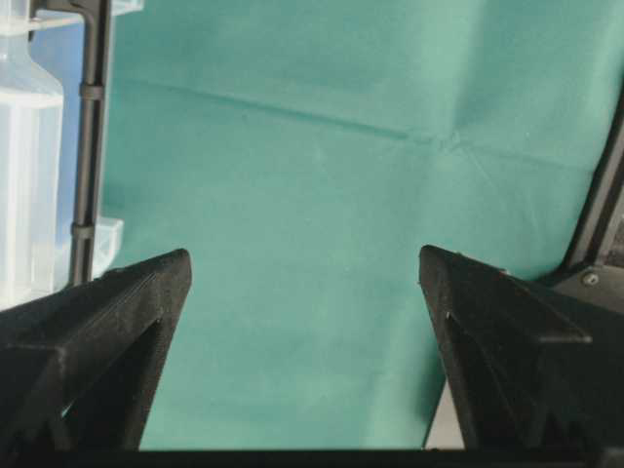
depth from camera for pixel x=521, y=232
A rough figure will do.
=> Around 39 cm
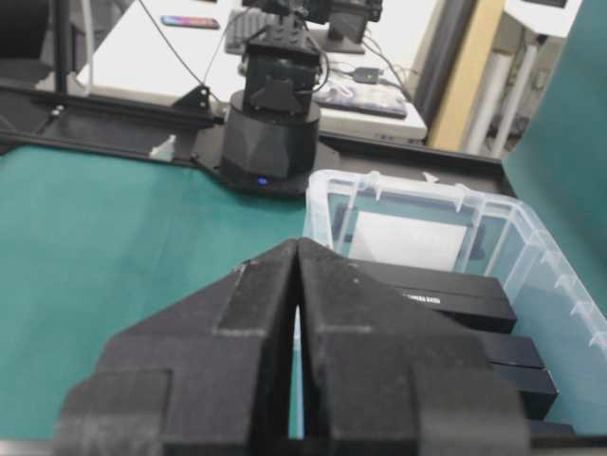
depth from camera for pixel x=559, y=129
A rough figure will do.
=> Around 75 cm
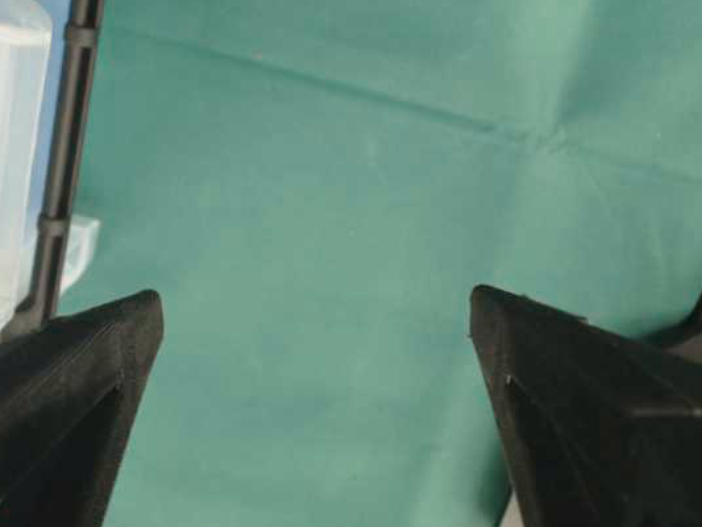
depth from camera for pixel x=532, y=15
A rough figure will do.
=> Around 36 cm
